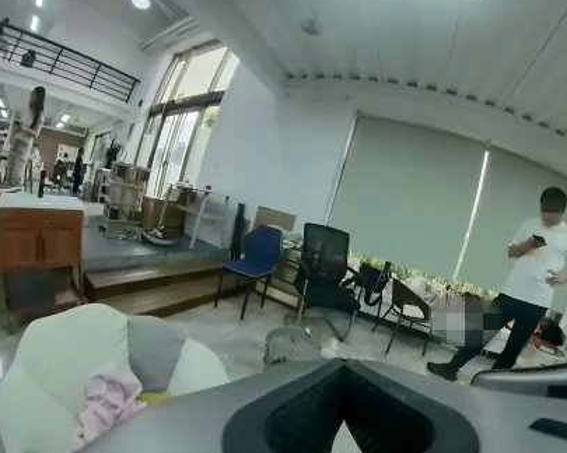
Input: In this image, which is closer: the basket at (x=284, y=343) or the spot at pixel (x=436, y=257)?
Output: basket at (x=284, y=343)
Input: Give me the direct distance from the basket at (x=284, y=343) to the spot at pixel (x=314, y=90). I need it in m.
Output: 2.94
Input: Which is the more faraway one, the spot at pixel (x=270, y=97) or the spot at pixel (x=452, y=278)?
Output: spot at pixel (x=270, y=97)
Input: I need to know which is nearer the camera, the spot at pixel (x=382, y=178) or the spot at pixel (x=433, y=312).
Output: spot at pixel (x=433, y=312)
